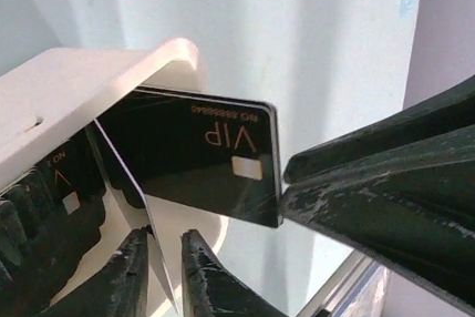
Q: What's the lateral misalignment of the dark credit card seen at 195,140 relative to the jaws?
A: right 0.011m
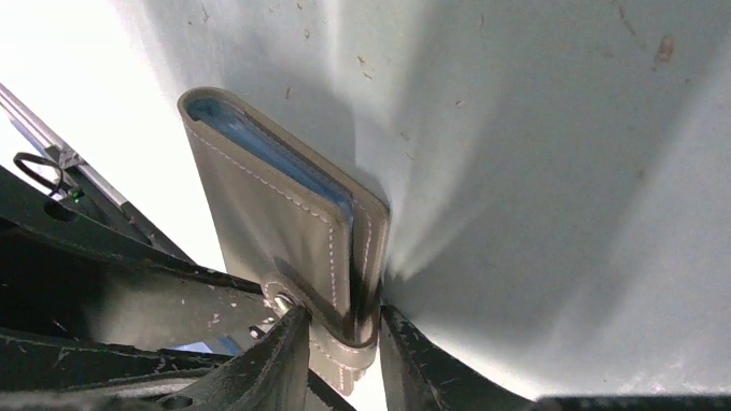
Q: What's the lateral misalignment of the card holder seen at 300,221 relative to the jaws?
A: left 0.012m
